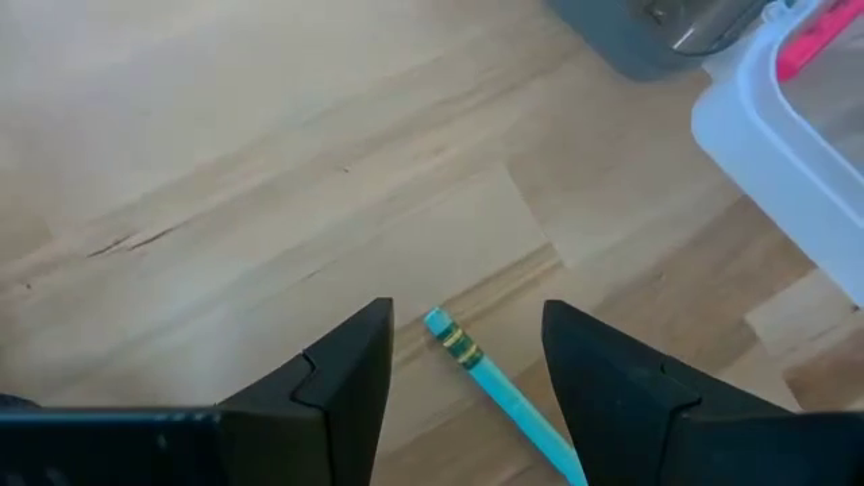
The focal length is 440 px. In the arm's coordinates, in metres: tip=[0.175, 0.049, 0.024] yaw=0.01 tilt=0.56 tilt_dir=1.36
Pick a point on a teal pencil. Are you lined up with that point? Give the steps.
Teal pencil: at (461, 344)
Where the gripper would land: (455, 324)
Error right in the image ~ 0.002 m
Error up in the image ~ -0.007 m
Image right, in the arm's axes = (cos(yaw), sin(yaw)) = (cos(0.01), sin(0.01)) = (1.000, 0.010)
Image up, in the arm's axes = (-sin(yaw), cos(yaw)) = (-0.010, 1.000)
Move = error right * image right + error up * image up = 0.002 * (1.000, 0.010) + (-0.007) * (-0.010, 1.000) = (0.002, -0.007) m
New position = tip + move = (0.175, 0.049) + (0.002, -0.007) = (0.177, 0.042) m
Distance to move = sqrt(0.002**2 + (-0.007)**2) = 0.007 m
Lined up (within 0.02 m)? 0.007 < 0.02, so yes
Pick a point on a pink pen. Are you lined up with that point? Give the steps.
Pink pen: at (802, 49)
Where the gripper would land: (455, 324)
Error right in the image ~ 0.127 m
Error up in the image ~ 0.098 m
Image right, in the arm's axes = (cos(yaw), sin(yaw)) = (cos(0.01), sin(0.01)) = (1.000, 0.010)
Image up, in the arm's axes = (-sin(yaw), cos(yaw)) = (-0.010, 1.000)
Move = error right * image right + error up * image up = 0.127 * (1.000, 0.010) + 0.098 * (-0.010, 1.000) = (0.126, 0.099) m
New position = tip + move = (0.175, 0.049) + (0.126, 0.099) = (0.301, 0.148) m
Distance to move = sqrt(0.126**2 + 0.099**2) = 0.160 m
Lined up (within 0.02 m)? 0.160 >= 0.02, so no
